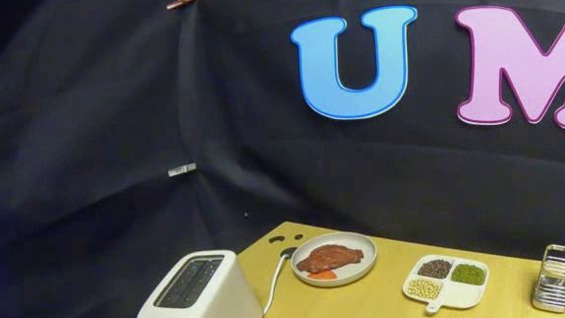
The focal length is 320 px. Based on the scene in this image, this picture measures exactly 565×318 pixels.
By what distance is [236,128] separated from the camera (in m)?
1.04

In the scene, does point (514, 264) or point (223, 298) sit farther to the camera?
point (514, 264)

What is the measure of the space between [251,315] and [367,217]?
1.445 feet

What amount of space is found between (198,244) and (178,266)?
2.086 feet

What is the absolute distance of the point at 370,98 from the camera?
705 mm

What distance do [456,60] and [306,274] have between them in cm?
60.6

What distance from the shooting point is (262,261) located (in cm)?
78.4

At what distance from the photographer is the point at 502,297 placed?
1.373 ft

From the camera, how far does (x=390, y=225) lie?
0.76 metres

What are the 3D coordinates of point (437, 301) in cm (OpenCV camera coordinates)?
(25.4, 28.2, 45.4)

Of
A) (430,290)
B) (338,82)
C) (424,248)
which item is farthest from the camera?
(338,82)

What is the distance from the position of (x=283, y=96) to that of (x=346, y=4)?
0.32 metres

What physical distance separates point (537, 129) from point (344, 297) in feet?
1.79

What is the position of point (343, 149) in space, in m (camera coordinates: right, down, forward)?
(0.150, -0.028, 0.799)

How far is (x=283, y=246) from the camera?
0.84m

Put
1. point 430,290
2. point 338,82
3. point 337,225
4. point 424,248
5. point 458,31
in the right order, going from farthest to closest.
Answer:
point 337,225 > point 338,82 > point 424,248 > point 458,31 > point 430,290

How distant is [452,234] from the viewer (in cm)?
65.5

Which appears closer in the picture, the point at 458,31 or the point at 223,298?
the point at 223,298

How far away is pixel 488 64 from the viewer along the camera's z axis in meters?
0.52

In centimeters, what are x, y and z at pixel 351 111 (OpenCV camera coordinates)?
(15.4, -12.8, 74.9)

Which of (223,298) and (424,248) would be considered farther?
(424,248)

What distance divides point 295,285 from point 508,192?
517 mm

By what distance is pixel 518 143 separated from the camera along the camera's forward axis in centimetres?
51.3
